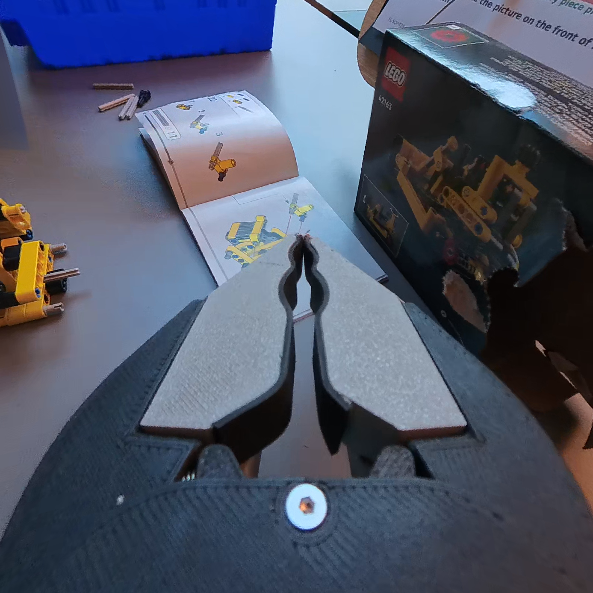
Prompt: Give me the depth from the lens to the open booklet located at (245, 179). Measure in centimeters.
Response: 26.3 cm

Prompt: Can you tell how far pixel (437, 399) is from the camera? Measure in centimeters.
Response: 7.1 cm

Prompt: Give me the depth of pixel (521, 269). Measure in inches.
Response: 5.0 in

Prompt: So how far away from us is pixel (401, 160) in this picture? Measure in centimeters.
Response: 18.7 cm

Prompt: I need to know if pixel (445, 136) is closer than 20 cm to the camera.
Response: yes

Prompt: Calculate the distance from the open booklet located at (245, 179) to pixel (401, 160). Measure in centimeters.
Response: 12.5 cm

